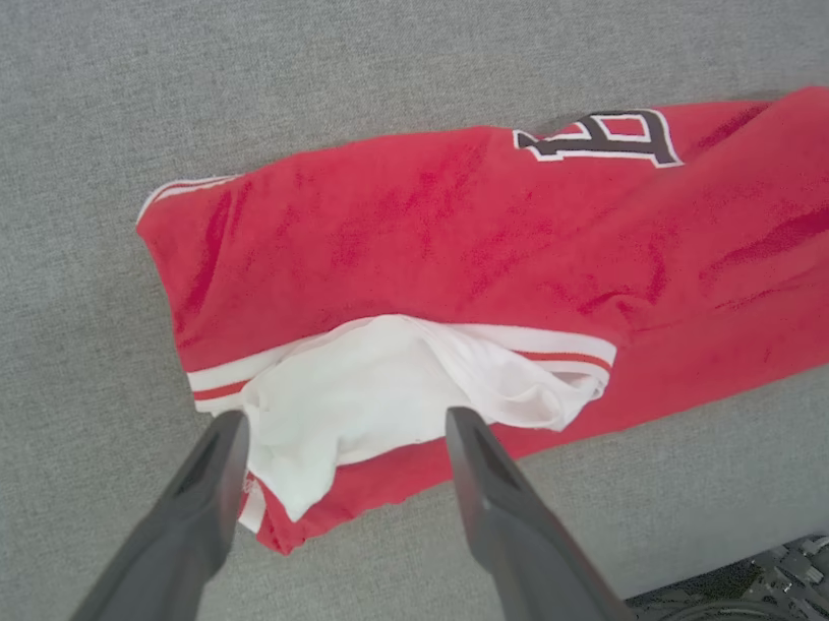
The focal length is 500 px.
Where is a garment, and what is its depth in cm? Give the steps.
Position in the image: (729, 239)
Edge pixels: (570, 126), (606, 431)
Span in the image = √((606 - 570)² + (431 - 126)²) = 307 px
Actual span ≈ 12.6 cm
Depth = focal length × actual span / span in the image = 500 × 12.6 / 307 = 20.5 cm
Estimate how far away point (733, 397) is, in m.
0.233
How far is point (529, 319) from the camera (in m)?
0.185
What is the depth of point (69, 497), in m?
0.198
